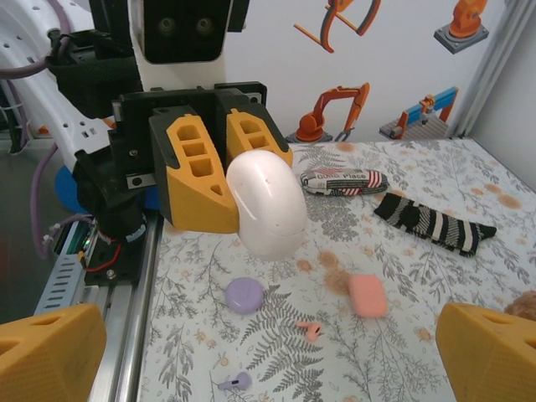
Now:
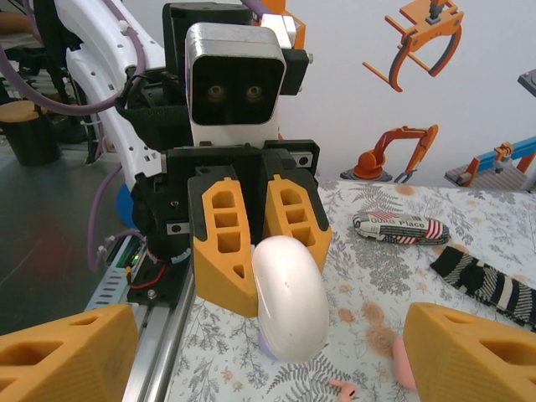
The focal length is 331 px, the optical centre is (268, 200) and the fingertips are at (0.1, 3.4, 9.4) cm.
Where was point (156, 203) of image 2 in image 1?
[114, 153]
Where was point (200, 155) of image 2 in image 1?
[155, 96]
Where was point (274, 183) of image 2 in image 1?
[232, 116]
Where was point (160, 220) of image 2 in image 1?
[118, 177]
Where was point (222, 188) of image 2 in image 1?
[184, 122]
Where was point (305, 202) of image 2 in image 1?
[264, 130]
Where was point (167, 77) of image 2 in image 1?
[97, 35]
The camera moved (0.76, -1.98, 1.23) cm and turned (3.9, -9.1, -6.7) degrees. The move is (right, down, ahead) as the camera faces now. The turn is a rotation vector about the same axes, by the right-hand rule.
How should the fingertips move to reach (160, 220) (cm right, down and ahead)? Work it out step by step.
Match in image 1: (118, 177)
Lens distortion: small
Without the rotation = (118, 177) rotated by (-3.9, 9.1, 6.7) degrees = (180, 187)
Shift in y = 187 - 220 = -33 px
Pixels from centre = 187 - 200 = -13 px
Depth = (focal length × move down - pixels from centre × move ahead) / shift = (331 × (-1.98) - (-13) × 1.23) / (-33) = (-655.38 - (-15.99)) / (-33) = -639.39 / (-33) = 19.4 cm
Right of the camera = (x - centre x) × depth / focal length = (160 - 268) × 19.4 / 331 = -6.3 cm
Down from the camera = (y - centre y) × depth / focal length = (220 - 200) × 19.4 / 331 = 1.2 cm
Offset = (right, down, depth) - fingertips = (-6.3, 1.2, 19.4) - (0.1, 3.4, 9.4) = (-6.4, -2.2, 10.0) cm
Between the fingers? no
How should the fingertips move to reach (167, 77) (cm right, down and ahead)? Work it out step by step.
Match in image 1: (97, 35)
Lens distortion: small, but the parallax is too slight for a reliable depth
Estimated depth ≈ 26.2 cm
Right of the camera = (x - centre x) × depth / focal length = (167 - 268) × 26.2 / 331 = -8.0 cm
Down from the camera = (y - centre y) × depth / focal length = (77 - 200) × 26.2 / 331 = -9.7 cm
Offset = (right, down, depth) - fingertips = (-8.0, -9.7, 26.2) - (0.1, 3.4, 9.4) = (-8.1, -13.1, 16.8) cm
Between the fingers? no
